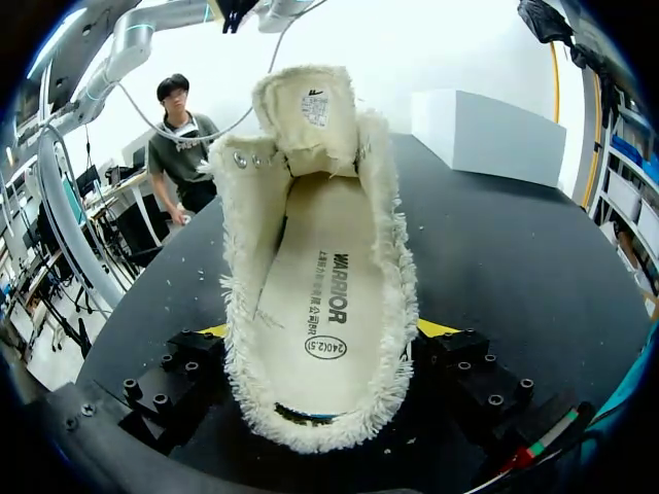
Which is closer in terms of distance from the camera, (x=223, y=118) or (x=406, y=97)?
(x=406, y=97)

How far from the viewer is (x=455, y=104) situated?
0.249m

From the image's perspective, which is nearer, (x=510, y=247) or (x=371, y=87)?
(x=510, y=247)

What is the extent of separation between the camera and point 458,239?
0.170 m

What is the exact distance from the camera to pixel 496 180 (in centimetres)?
27.7

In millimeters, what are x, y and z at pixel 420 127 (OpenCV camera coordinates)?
(243, -317, 490)

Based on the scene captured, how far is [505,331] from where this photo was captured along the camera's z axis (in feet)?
0.310

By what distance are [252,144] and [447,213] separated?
194mm

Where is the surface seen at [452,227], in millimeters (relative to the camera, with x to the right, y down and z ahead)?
(116, -16, 184)

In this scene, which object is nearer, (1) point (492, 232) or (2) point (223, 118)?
(1) point (492, 232)

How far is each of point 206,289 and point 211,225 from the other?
0.361ft

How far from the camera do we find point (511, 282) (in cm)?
12.2

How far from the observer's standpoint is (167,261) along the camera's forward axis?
184 mm

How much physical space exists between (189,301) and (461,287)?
0.200 meters

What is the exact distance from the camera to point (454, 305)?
119 mm

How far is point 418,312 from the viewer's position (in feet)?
0.394

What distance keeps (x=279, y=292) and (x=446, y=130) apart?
392 millimetres

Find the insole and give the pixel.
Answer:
(319,298)

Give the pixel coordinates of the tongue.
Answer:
(307, 108)
